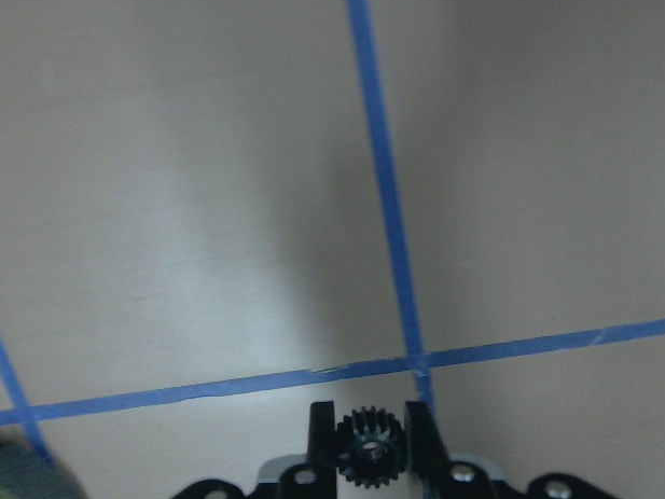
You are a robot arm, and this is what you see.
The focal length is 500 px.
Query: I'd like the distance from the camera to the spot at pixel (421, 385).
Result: From where the picture was taken, the spot at pixel (421, 385) is about 304mm away.
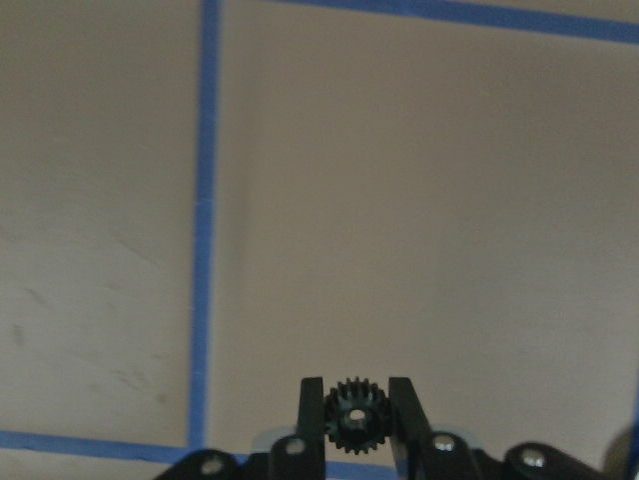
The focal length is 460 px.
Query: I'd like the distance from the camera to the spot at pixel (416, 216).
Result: From where the picture was taken, the spot at pixel (416, 216) is about 238mm away.
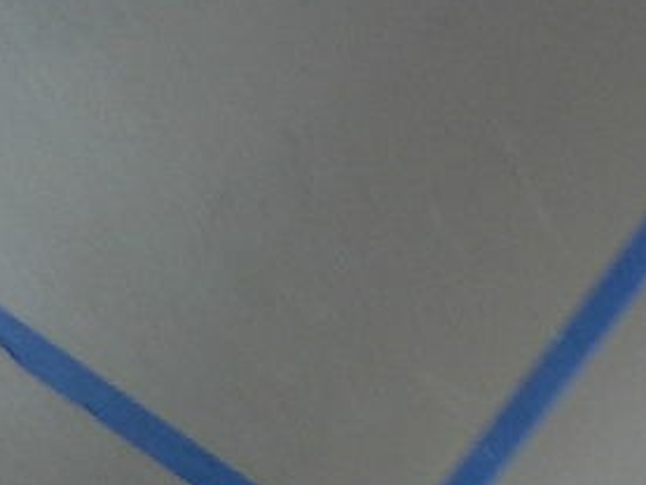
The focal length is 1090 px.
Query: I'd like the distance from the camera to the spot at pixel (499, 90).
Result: From where the picture was taken, the spot at pixel (499, 90) is about 265mm away.
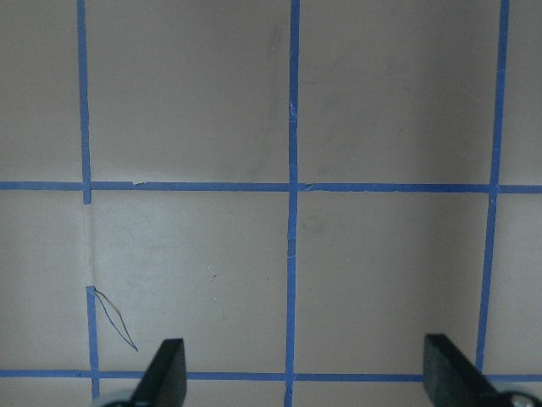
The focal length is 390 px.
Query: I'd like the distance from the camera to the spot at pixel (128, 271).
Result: From where the picture was taken, the spot at pixel (128, 271) is about 480mm away.
